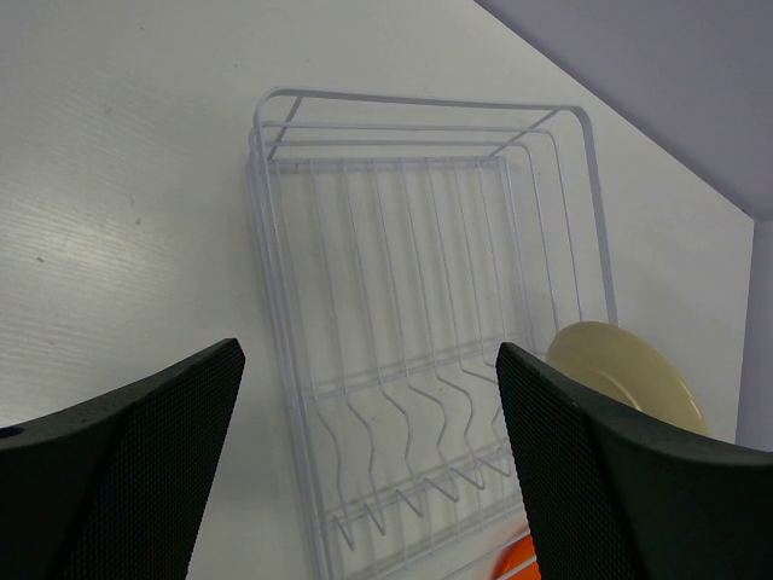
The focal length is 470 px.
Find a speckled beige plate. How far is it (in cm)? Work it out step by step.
Position in the image: (608, 359)
Edge pixels: (557, 335), (693, 399)
Size in the image = sqrt((693 - 557)**2 + (399 - 335)**2) = 150 px
Physical size ~ 11.0 cm
Distance = focal length * physical size / size in the image = 470 * 11.0 / 150 = 34.5 cm
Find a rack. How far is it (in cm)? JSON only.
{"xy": [430, 228], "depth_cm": 46.0}
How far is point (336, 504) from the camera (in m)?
0.399
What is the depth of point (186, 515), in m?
0.112
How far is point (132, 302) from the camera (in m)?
0.331
